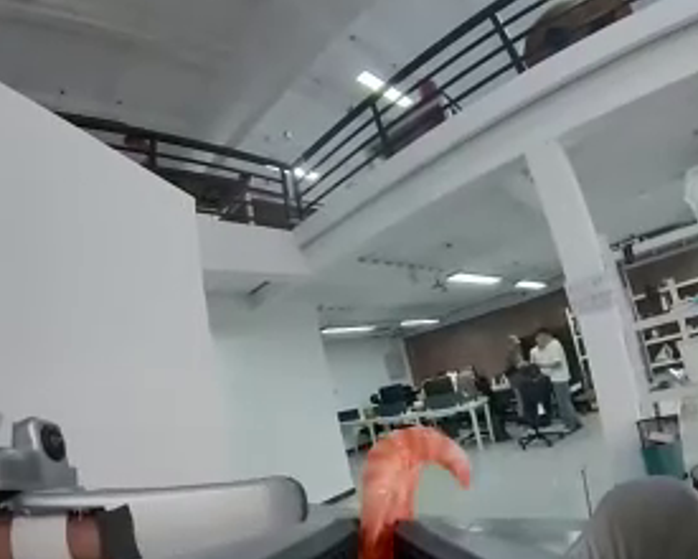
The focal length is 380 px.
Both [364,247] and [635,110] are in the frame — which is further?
[364,247]

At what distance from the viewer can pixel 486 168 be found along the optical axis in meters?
2.43

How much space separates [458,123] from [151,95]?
458.2 centimetres

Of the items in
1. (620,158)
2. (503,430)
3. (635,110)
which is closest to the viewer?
(635,110)

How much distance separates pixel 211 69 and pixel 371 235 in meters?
3.57

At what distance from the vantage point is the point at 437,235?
13.210 ft

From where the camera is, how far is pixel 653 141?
257.6 cm

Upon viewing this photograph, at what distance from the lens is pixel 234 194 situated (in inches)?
153.96

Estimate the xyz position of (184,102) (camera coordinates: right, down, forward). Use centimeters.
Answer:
(-236.7, -256.9, 522.9)

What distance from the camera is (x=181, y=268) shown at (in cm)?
136.7

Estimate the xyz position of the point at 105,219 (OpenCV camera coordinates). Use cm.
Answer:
(-80.9, -21.6, 118.7)

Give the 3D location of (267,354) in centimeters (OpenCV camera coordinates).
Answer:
(-102.6, 92.0, 468.6)

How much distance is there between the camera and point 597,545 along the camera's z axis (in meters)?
0.68

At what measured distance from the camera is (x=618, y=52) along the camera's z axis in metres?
1.75

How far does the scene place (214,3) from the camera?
3.92 metres

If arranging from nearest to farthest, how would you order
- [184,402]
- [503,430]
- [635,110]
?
[184,402] → [635,110] → [503,430]

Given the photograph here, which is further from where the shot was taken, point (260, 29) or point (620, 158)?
point (260, 29)

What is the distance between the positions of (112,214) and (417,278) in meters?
4.03

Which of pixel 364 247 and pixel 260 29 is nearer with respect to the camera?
pixel 364 247

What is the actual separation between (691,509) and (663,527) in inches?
3.27

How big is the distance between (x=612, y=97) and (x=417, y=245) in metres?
2.57

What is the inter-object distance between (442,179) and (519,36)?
1.23 m

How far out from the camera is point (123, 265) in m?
1.18
